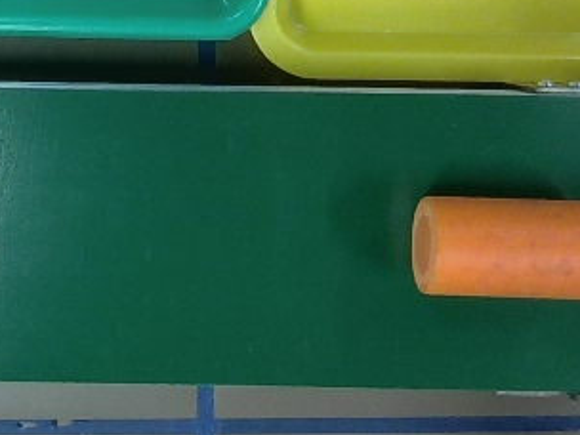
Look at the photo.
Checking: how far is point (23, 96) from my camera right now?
Somewhere near 40.6 cm.
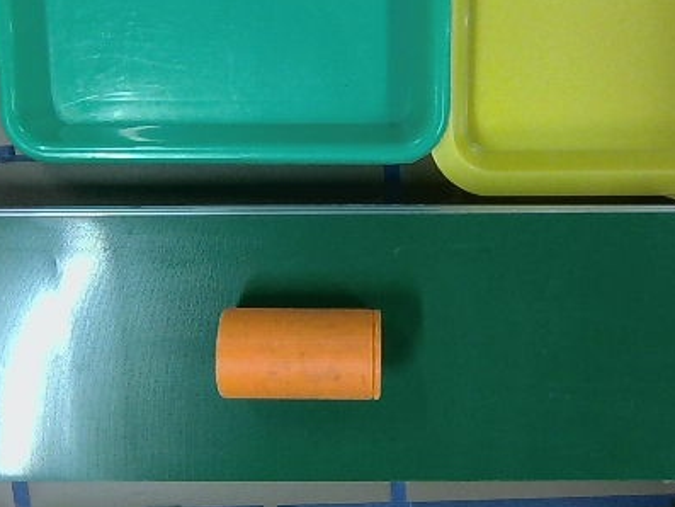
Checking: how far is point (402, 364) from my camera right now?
Somewhere near 42.4 cm.
